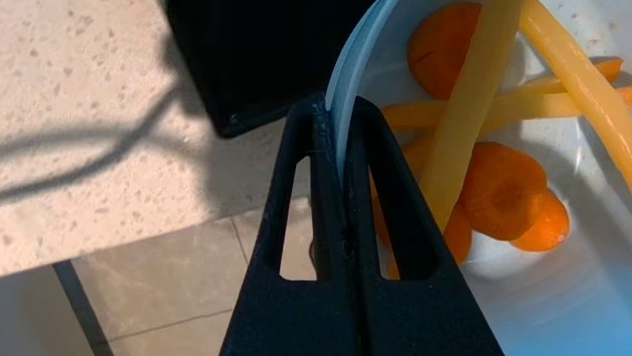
[INFO] depth diff the point at (201, 320) - the point at (49, 94) (cm): 101.6
[INFO] measured depth of the point at (15, 260) (cm): 25.5
[INFO] point-to-point distance the point at (201, 320)–the point at (576, 177) (cm): 115.6
